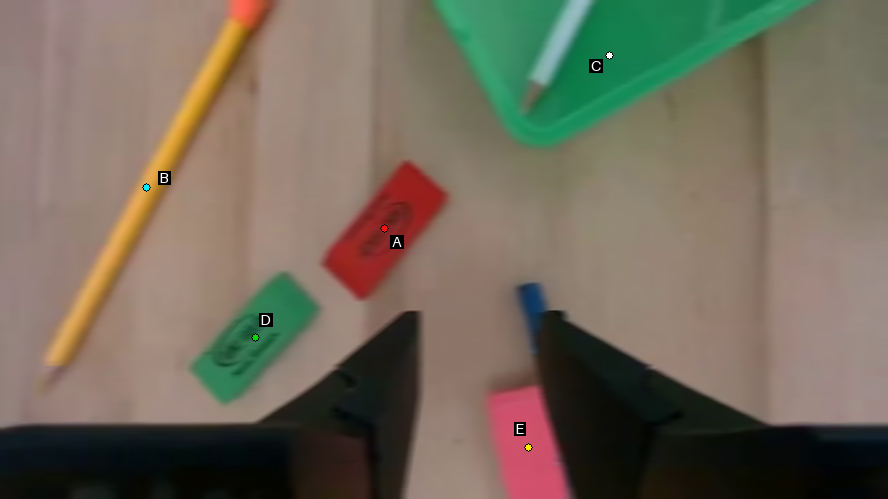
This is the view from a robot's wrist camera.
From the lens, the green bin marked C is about 6.2 in away.
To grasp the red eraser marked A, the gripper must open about 0.8 in.
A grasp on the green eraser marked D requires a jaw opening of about 0.8 in.
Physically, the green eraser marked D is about 2.0 in in length.
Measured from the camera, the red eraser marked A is 6.3 in away.
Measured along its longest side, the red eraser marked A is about 1.9 in.
